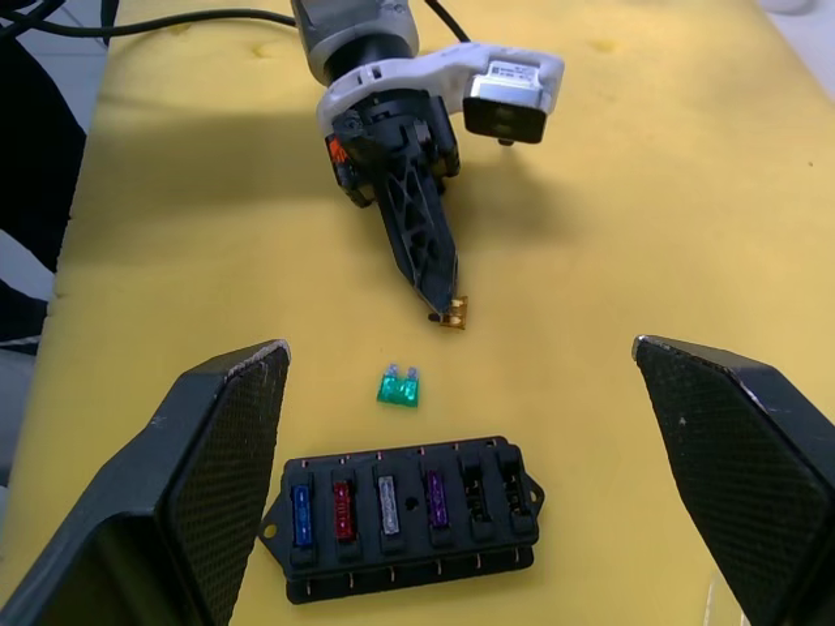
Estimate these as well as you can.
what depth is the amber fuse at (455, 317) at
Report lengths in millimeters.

250 mm

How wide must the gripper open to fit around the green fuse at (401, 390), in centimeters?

1.7 cm

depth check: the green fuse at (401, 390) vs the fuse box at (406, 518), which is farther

the green fuse

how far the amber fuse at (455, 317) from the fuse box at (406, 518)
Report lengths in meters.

0.101 m

